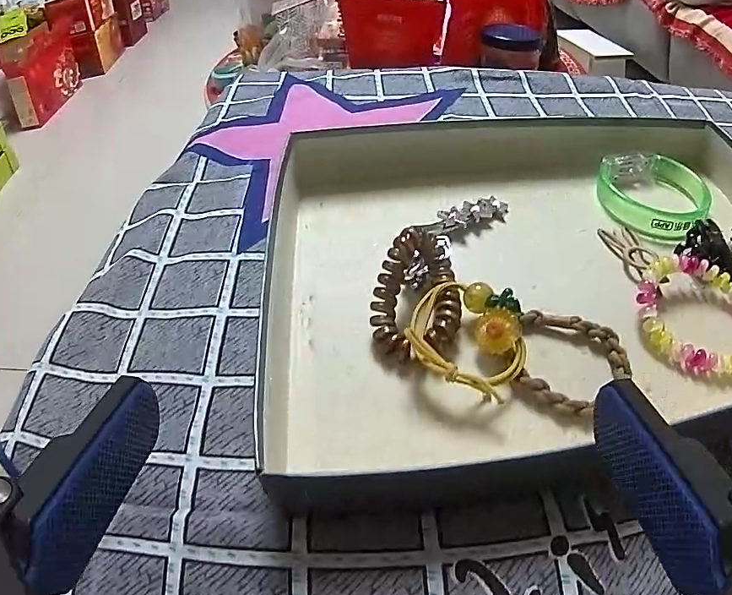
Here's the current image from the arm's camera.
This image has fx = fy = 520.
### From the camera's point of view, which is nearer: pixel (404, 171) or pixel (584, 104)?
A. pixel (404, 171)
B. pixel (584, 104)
A

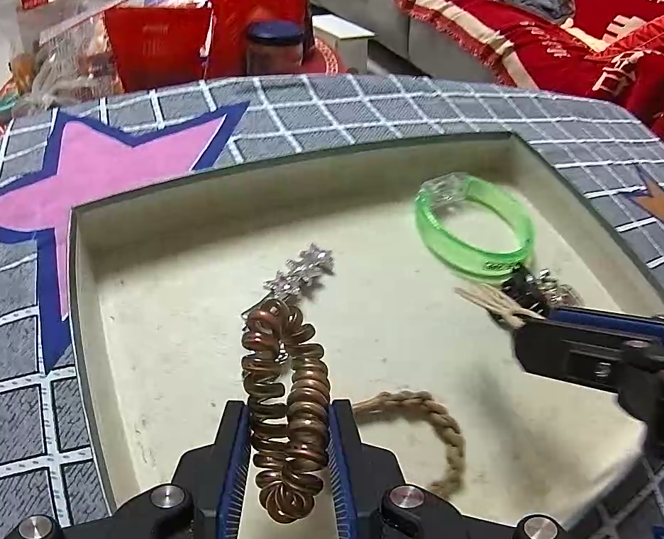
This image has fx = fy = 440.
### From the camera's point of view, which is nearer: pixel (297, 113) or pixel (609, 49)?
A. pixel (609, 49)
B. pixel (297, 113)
B

